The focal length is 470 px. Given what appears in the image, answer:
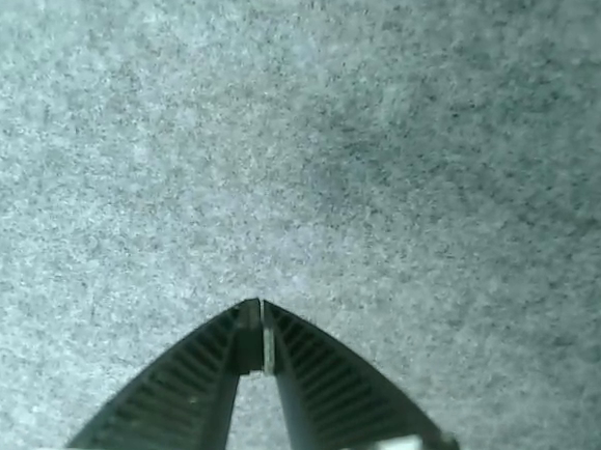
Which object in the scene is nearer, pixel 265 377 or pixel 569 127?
pixel 569 127

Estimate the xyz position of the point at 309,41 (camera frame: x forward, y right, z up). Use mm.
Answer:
(158, 3, 61)

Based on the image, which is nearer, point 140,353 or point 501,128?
point 501,128

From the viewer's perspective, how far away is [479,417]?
201mm

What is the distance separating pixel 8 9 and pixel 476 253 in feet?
0.607

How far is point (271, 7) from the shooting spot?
0.155m

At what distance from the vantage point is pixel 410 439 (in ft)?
0.264

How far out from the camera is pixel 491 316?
0.188m

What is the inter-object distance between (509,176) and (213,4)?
0.117 meters

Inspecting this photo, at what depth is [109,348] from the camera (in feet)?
0.629

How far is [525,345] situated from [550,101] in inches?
3.76

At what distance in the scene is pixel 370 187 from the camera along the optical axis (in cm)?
17.2

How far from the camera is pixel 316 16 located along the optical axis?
0.512 ft

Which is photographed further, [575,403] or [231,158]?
[575,403]

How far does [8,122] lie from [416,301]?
16.5cm

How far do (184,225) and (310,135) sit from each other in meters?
0.058

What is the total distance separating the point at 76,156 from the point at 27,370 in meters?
0.096

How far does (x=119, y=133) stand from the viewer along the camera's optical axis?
167mm

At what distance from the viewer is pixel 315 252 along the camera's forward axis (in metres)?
0.180

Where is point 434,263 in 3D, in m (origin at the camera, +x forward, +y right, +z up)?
(0.181, 0.051, -0.015)

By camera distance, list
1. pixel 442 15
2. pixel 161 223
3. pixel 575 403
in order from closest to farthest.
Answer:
pixel 442 15 → pixel 161 223 → pixel 575 403

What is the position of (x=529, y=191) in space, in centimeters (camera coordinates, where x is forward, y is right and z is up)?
(17.1, 8.2, 1.2)

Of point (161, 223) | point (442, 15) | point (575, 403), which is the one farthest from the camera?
point (575, 403)
